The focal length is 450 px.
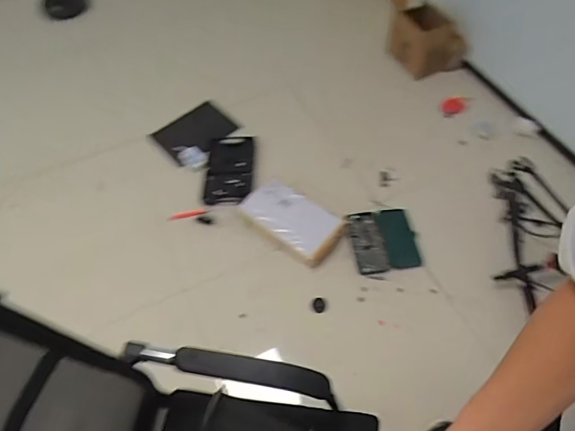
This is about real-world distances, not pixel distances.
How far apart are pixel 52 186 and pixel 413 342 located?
1.458 m

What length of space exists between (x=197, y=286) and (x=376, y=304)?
623 millimetres

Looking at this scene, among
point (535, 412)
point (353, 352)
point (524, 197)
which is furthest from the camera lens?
point (524, 197)

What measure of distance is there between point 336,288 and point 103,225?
0.883 metres

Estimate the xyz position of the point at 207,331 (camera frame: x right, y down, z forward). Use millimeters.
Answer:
(-267, 388, 1491)

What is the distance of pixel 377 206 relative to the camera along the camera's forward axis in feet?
5.573

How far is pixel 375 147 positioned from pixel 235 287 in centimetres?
83.5

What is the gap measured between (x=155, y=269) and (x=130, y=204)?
28.6 centimetres

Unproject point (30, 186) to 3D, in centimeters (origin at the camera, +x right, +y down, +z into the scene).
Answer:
(-98.3, -11.2, 172.7)

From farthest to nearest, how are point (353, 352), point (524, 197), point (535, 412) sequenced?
point (524, 197) → point (353, 352) → point (535, 412)

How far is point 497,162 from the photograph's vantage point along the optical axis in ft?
5.791

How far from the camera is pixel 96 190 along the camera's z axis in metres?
1.700

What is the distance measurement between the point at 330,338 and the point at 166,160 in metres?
0.952

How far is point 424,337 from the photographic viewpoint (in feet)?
4.874

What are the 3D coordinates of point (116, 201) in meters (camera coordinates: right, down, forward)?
(-0.643, -0.054, 1.689)

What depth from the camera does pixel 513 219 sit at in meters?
1.608

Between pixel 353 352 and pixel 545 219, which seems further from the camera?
pixel 545 219

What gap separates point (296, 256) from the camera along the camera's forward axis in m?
1.565

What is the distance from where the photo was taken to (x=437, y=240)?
1.643 meters

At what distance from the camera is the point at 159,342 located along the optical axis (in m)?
1.465

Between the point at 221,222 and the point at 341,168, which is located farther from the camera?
the point at 341,168

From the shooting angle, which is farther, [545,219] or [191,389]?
[545,219]

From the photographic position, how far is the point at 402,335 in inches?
58.60
